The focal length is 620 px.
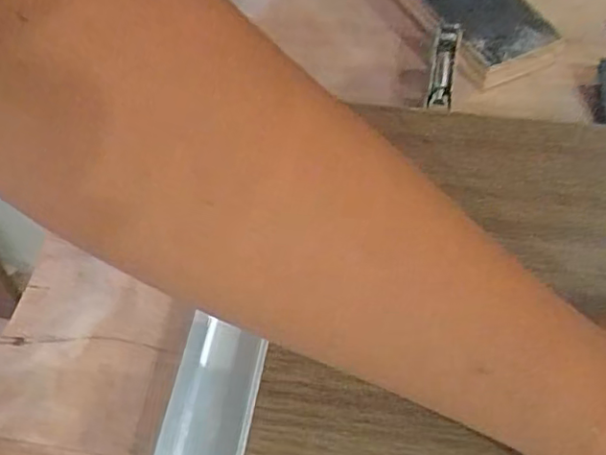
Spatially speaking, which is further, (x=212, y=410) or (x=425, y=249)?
(x=212, y=410)

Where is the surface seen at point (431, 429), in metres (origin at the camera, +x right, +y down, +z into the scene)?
(0.051, 0.081, 0.247)

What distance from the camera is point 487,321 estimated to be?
0.620 feet

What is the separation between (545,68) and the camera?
1.276ft

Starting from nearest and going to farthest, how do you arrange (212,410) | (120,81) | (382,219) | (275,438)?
(120,81), (382,219), (275,438), (212,410)

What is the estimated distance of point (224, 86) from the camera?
161 millimetres

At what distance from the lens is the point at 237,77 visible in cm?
16.3

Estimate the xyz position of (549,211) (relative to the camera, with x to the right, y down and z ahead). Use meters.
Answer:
(0.120, -0.008, 0.299)

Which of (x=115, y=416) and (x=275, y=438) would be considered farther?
(x=115, y=416)

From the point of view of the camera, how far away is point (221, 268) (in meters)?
0.177

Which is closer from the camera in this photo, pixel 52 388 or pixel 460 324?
pixel 460 324

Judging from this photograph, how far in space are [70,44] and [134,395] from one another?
0.185 metres

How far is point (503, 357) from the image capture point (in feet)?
0.622

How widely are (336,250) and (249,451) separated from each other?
0.115m

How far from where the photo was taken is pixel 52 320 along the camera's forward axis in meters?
0.315

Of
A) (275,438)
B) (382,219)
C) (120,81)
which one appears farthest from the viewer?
(275,438)

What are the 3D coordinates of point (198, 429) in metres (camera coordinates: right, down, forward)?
(-0.047, 0.090, 0.273)

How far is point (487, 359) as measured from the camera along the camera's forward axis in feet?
0.621

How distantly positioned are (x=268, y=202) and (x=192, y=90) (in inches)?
1.41

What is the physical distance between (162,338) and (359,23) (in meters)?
0.251

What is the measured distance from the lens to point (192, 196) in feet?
0.542

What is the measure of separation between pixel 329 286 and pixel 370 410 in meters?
0.094

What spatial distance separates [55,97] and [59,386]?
0.186 metres
